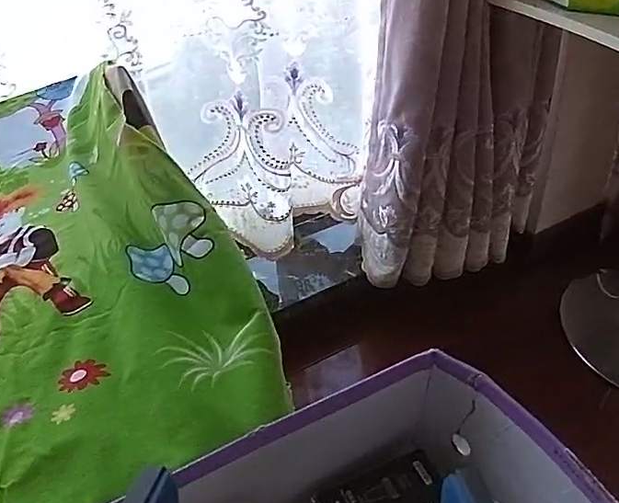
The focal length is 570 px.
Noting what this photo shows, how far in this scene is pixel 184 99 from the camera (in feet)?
2.99

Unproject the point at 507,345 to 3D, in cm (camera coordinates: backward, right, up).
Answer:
(-116.2, 42.9, -19.5)

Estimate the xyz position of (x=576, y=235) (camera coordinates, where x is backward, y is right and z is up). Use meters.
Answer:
(-1.419, 0.720, 0.059)

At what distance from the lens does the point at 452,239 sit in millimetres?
1131

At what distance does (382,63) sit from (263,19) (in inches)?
8.90

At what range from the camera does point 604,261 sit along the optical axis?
1364mm

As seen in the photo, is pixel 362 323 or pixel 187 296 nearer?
pixel 187 296

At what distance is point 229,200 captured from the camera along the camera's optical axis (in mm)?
1065

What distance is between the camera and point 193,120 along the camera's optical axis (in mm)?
942

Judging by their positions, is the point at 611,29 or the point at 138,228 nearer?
the point at 138,228

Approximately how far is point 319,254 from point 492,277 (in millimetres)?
438

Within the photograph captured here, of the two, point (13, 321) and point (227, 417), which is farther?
point (13, 321)

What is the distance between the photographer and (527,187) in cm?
119.0

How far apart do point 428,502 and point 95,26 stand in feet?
2.48

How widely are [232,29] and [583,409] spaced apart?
970mm

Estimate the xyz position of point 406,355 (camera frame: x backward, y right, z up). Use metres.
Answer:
(-1.139, 0.201, -0.211)

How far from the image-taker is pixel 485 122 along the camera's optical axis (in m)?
0.99

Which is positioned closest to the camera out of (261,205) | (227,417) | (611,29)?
(227,417)

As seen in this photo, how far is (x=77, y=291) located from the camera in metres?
0.42

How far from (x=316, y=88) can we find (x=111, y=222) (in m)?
0.67

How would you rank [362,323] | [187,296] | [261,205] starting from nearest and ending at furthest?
1. [187,296]
2. [261,205]
3. [362,323]

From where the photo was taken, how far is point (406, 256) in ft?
3.72

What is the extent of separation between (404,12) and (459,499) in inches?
34.63
